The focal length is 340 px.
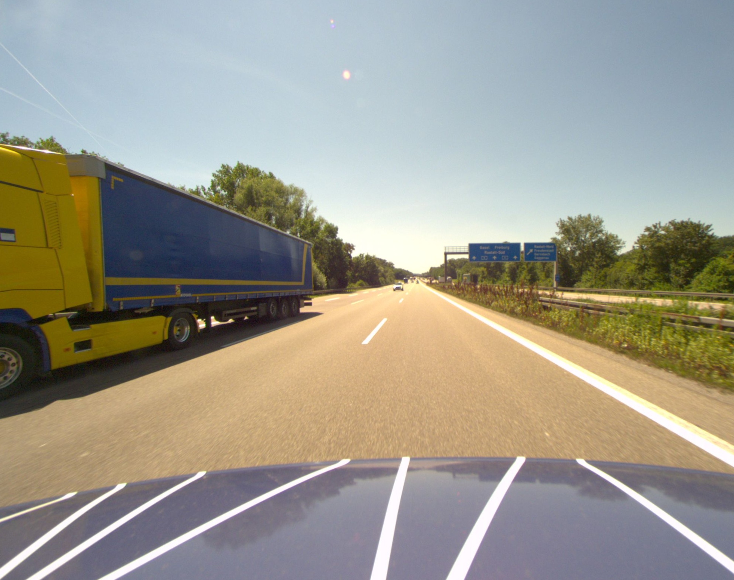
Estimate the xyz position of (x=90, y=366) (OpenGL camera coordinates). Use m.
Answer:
(-4.98, -1.40, -6.93)

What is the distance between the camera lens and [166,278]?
885 centimetres

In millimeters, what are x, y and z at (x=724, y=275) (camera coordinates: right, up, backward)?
(32064, 1233, -26690)

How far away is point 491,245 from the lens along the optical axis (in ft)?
198

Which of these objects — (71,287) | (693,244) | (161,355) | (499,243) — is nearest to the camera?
(71,287)

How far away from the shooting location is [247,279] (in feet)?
42.1

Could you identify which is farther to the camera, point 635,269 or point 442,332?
point 635,269

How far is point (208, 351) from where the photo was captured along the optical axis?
955 centimetres

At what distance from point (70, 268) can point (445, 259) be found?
195ft

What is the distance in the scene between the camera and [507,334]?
9471 millimetres

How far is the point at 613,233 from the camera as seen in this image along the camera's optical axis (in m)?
56.7

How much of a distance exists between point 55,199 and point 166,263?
101 inches

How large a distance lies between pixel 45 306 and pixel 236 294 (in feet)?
19.0

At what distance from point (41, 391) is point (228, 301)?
213 inches

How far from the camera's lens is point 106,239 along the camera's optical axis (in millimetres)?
7340

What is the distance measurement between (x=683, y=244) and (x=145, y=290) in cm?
4574

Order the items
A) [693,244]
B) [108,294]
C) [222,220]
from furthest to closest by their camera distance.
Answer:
1. [693,244]
2. [222,220]
3. [108,294]

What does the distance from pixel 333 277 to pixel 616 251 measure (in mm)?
48584

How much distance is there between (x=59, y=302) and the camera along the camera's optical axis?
6.47m

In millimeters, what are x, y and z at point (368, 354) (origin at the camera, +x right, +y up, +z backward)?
(95, -1521, -8001)

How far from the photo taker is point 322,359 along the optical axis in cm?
782

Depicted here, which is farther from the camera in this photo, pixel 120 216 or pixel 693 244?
pixel 693 244

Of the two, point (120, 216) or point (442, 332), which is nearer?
point (120, 216)
